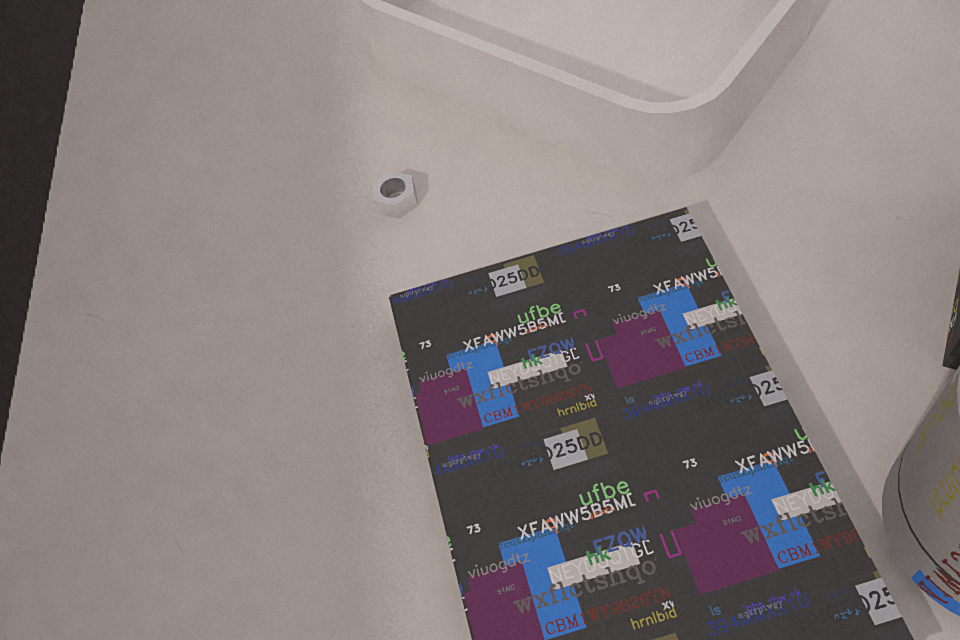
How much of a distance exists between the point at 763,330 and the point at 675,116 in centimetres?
9.7

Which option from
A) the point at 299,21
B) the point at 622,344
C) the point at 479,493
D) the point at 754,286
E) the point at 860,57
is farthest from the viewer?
the point at 299,21

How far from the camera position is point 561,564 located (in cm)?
28.9

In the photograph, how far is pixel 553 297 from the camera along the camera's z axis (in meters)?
0.347

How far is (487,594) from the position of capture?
287mm

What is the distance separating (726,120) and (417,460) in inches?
8.02

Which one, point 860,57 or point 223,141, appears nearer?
point 860,57

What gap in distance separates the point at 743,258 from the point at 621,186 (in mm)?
67

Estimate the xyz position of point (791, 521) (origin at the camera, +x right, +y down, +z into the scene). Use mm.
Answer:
(104, 67, 286)

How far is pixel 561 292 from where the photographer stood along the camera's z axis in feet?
1.141

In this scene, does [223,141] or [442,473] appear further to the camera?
[223,141]

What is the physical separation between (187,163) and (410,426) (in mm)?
204

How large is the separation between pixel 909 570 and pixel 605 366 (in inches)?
4.83

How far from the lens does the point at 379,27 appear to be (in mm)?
437

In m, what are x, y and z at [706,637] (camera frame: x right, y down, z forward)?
(0.072, 0.100, 0.270)

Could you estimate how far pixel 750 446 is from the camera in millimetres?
302

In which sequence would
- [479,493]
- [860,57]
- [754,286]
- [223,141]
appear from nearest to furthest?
[479,493] → [754,286] → [860,57] → [223,141]

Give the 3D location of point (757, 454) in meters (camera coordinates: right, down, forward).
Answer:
(0.097, 0.047, 0.300)

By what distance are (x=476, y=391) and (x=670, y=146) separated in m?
0.143

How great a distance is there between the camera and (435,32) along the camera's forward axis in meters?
0.410

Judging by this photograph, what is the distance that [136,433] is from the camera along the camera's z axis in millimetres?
365

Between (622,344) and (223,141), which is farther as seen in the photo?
(223,141)

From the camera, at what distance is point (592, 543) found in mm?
291
